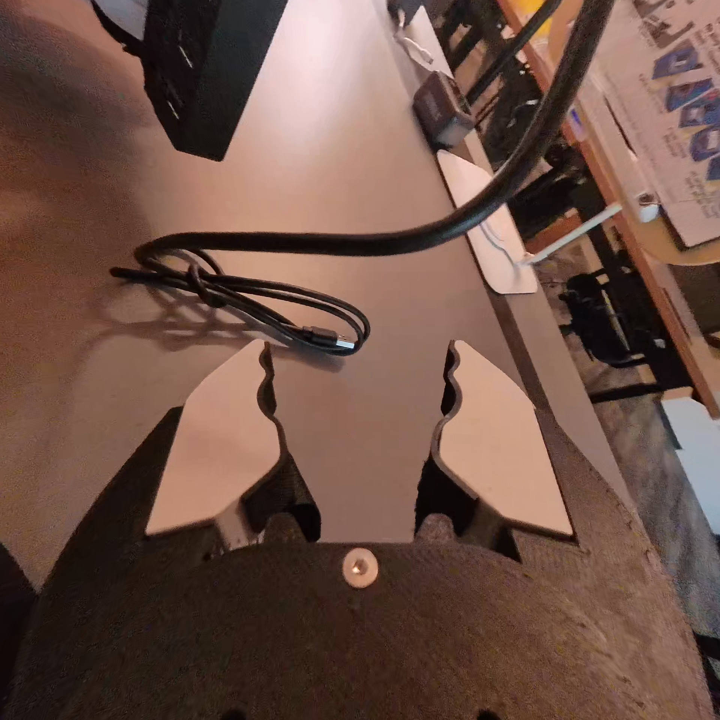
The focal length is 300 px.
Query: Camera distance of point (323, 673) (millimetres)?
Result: 40
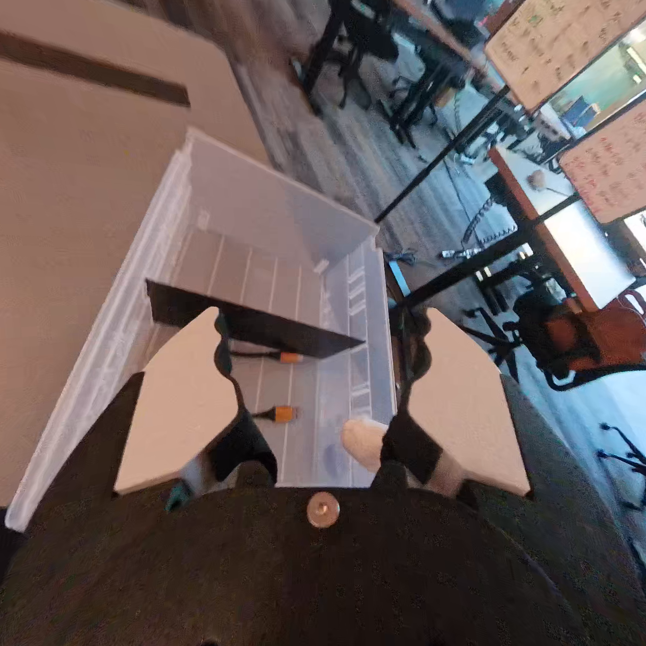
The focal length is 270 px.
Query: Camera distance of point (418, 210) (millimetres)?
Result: 2253
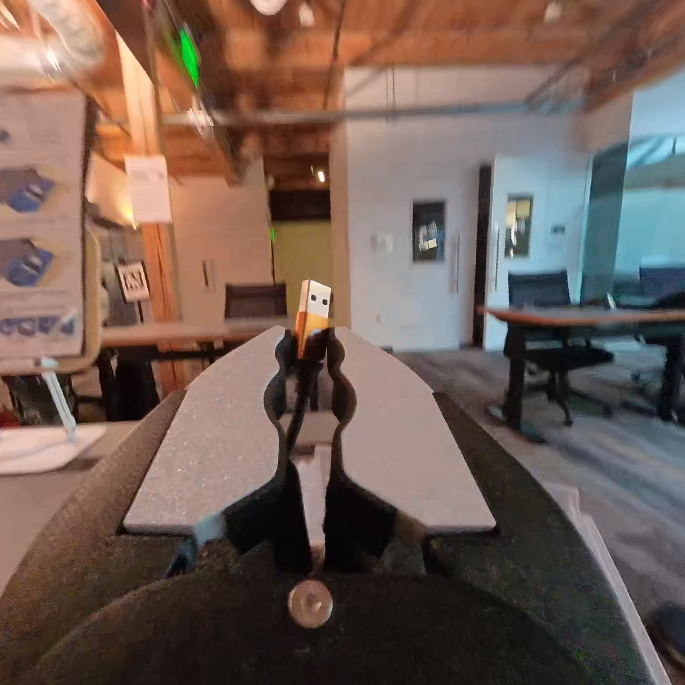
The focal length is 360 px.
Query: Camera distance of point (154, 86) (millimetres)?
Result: 2457
